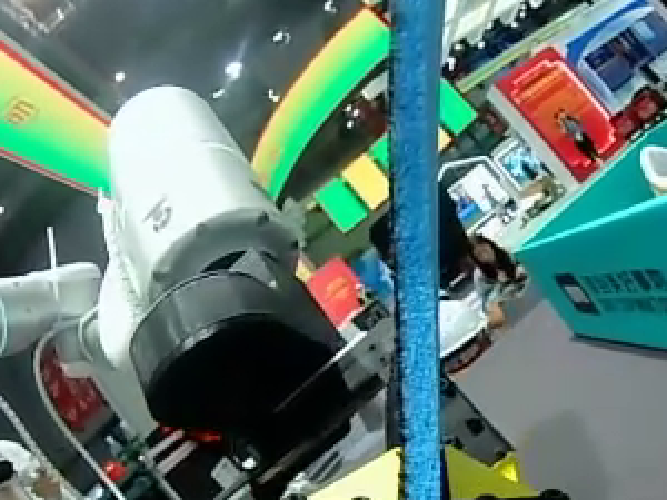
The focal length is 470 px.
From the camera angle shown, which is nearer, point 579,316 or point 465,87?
point 579,316

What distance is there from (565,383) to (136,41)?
22.700ft

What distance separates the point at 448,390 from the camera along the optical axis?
18.3cm

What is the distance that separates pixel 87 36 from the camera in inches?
206.51

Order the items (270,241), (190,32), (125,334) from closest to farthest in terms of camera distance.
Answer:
(270,241) < (125,334) < (190,32)

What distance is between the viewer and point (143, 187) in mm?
270

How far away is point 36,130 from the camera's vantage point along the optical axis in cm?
523.4

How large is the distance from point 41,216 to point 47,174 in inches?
46.51

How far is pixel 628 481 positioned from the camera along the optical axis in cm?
24.0

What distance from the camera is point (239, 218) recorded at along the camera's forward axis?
0.245m

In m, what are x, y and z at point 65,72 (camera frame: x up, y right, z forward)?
(2.436, -3.788, 5.418)

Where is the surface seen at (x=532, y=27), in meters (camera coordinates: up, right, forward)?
(4.369, 3.605, 7.752)

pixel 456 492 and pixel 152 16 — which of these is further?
pixel 152 16

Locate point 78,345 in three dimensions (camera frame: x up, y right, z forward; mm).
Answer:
(-128, -376, 605)

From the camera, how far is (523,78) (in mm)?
7029

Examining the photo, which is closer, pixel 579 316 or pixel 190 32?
pixel 579 316

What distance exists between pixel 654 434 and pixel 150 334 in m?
0.324

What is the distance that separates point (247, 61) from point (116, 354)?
7742 mm

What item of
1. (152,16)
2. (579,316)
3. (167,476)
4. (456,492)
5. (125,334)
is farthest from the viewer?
(152,16)

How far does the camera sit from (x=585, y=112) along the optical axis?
6662 millimetres

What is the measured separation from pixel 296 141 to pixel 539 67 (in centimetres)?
426.2

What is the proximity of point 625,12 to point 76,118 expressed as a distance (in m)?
8.661

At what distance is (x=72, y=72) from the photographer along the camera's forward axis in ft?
18.039
